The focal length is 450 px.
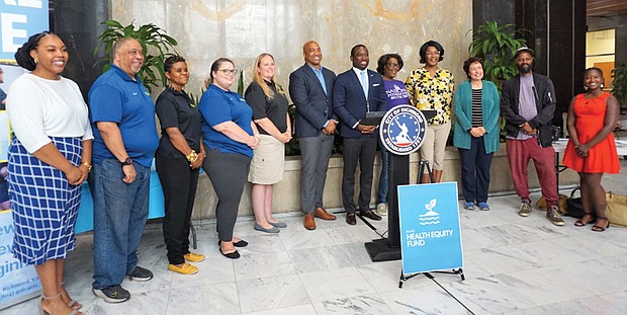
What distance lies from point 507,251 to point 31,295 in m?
3.54

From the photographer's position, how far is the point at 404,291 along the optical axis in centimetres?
293

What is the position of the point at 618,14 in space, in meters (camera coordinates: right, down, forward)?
(8.38, -3.92, 12.24)

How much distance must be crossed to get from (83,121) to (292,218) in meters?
2.60

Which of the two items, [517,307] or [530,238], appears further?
[530,238]

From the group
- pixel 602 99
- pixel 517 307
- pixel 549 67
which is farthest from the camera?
pixel 549 67

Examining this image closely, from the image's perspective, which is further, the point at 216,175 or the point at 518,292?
the point at 216,175

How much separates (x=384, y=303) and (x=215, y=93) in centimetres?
196

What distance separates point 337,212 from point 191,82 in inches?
94.7

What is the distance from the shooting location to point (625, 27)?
40.1 ft

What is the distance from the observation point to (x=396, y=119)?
3209mm

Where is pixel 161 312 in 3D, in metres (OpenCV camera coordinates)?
(-0.93, 0.94, 2.72)

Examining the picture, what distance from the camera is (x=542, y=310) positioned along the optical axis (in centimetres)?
263

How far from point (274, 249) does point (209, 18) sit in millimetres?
3174

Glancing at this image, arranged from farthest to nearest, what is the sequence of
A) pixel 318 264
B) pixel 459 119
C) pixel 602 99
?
pixel 459 119, pixel 602 99, pixel 318 264

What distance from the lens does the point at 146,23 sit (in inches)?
207

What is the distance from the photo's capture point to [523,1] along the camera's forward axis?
22.1 feet

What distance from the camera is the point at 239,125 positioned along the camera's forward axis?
358 cm

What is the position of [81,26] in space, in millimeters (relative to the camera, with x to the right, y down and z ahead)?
(-2373, -1334, 4555)

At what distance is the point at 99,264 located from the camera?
287 centimetres

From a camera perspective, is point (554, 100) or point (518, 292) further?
point (554, 100)

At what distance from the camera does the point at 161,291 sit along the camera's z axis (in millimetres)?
3027

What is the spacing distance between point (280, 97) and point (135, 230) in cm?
174
